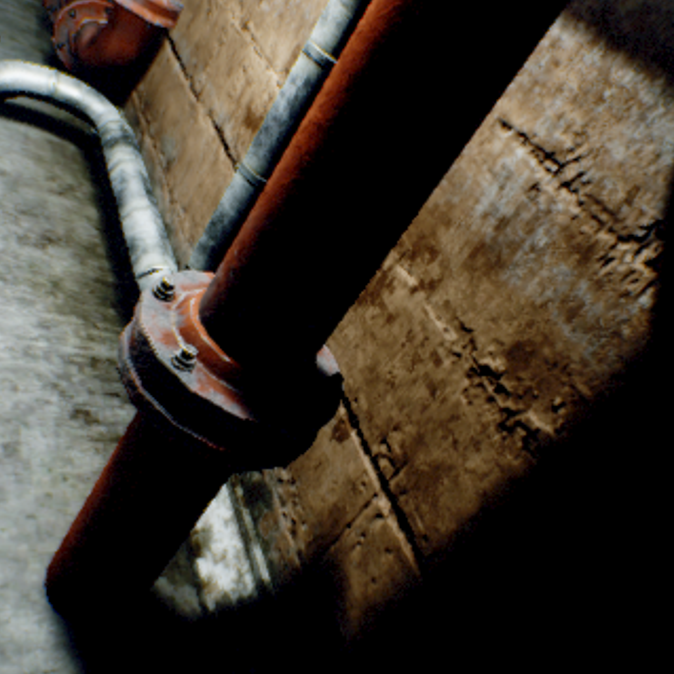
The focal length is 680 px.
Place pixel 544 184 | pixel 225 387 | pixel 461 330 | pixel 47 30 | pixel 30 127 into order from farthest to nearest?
pixel 47 30, pixel 30 127, pixel 461 330, pixel 544 184, pixel 225 387

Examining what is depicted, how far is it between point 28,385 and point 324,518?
0.95m

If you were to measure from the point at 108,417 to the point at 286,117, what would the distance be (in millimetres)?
980

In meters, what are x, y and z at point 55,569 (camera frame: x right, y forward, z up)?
(-0.59, 1.45, -0.49)

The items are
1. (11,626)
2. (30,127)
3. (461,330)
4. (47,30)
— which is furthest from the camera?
(47,30)

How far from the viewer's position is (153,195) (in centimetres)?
251

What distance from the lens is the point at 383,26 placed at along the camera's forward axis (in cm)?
86

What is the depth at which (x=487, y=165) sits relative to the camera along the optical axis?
1.28 meters

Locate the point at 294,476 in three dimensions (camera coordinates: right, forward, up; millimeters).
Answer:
(-95, 1596, -328)

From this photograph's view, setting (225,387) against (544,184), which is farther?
(544,184)

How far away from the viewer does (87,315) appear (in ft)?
7.31

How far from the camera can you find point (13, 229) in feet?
7.74

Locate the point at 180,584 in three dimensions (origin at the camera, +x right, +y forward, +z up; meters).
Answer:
(-0.38, 1.66, -0.61)

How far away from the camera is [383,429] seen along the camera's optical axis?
4.54ft

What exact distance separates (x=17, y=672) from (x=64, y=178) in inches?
79.5

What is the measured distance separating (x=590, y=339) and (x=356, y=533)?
2.09 ft

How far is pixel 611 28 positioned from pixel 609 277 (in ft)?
1.41

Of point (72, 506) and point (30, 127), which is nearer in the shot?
point (72, 506)

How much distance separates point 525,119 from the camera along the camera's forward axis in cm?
123

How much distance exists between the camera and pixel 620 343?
1.01m

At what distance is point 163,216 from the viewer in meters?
2.54

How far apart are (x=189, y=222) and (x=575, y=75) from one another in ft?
4.94

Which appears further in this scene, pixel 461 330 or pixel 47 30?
pixel 47 30
